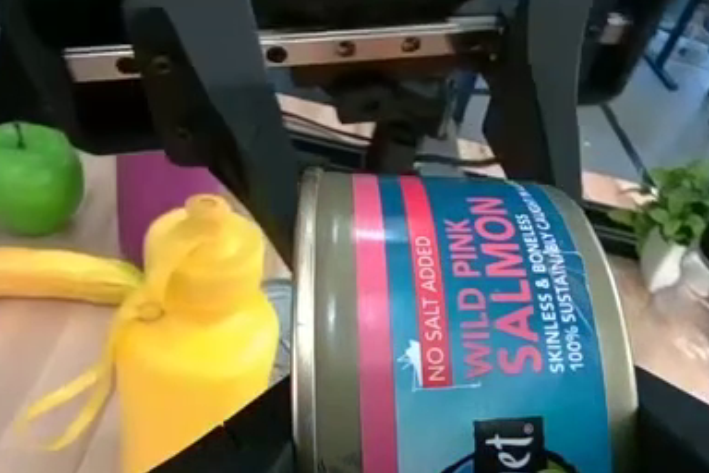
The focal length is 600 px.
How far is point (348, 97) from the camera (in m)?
0.193
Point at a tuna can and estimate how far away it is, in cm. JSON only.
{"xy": [466, 392], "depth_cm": 7.5}
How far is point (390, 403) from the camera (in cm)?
7.4
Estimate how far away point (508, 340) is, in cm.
7.8
